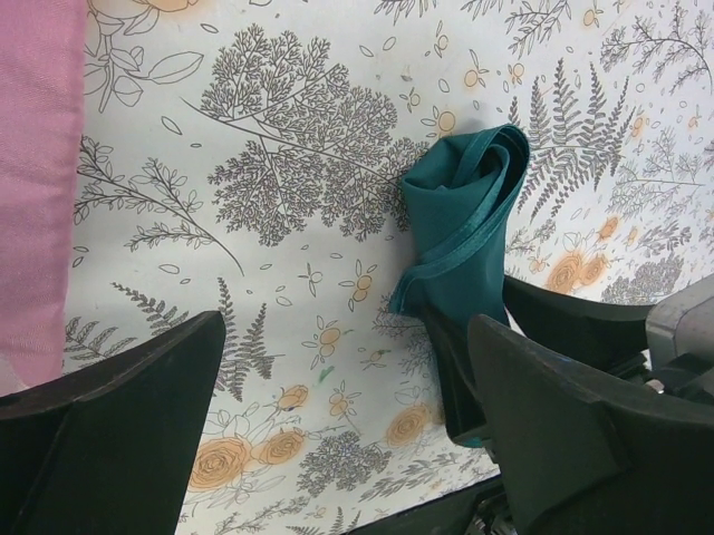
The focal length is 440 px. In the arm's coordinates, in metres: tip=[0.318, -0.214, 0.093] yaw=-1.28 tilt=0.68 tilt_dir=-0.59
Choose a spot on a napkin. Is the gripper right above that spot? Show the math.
Napkin: at (463, 217)
Spot straight below the gripper: (263, 249)
Gap right in the picture ≈ 0.091 m
Gap up in the picture ≈ 0.009 m
Picture right, in the arm's axes = (cos(yaw), sin(yaw)) = (cos(-1.28), sin(-1.28)) = (0.287, -0.958)
Picture up, in the arm's axes = (-sin(yaw), cos(yaw)) = (0.958, 0.287)
Move = gap right × picture right + gap up × picture up = 0.091 × (0.287, -0.958) + 0.009 × (0.958, 0.287) = (0.035, -0.085) m
Goal = tip + move = (0.318, -0.214) + (0.035, -0.085) = (0.353, -0.299) m
Distance to move = √(0.035² + (-0.085)²) = 0.092 m
Lined up (within 0.02 m)? 0.092 ≥ 0.02, so no
